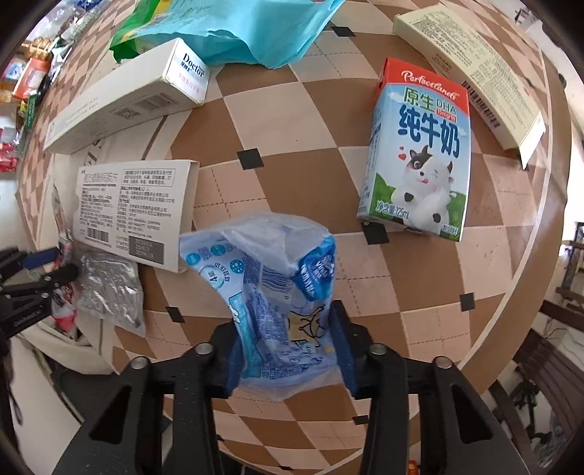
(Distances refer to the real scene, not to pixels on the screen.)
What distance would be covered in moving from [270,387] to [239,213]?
0.127 m

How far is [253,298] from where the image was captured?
9.2cm

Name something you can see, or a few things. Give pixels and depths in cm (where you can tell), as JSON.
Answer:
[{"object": "cream box", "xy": [471, 69]}, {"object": "long white toothpaste box", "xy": [120, 106]}, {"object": "flat medicine box", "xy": [131, 208]}, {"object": "teal bag", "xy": [252, 29]}, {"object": "milk carton", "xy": [419, 154]}, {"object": "table", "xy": [419, 277], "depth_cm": 15.7}]

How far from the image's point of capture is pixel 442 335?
15.7 cm

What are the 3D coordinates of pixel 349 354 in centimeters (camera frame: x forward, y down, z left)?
(7.2, 3.8, -2.0)

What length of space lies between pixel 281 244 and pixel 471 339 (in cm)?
20.9

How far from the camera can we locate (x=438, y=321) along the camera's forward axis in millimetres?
157

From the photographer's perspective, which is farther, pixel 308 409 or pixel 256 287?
pixel 308 409

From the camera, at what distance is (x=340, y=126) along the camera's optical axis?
15.7 cm

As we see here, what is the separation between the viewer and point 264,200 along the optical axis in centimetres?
17.0

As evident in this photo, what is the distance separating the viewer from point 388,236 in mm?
160

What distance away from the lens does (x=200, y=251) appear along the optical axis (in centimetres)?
9.3

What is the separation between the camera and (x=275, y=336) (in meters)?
0.093

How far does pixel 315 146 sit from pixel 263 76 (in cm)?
8.9

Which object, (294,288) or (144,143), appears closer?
(294,288)

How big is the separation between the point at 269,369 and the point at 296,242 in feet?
0.201

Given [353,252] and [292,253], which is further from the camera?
[353,252]

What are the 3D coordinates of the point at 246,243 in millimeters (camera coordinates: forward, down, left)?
(89, -2, 18)
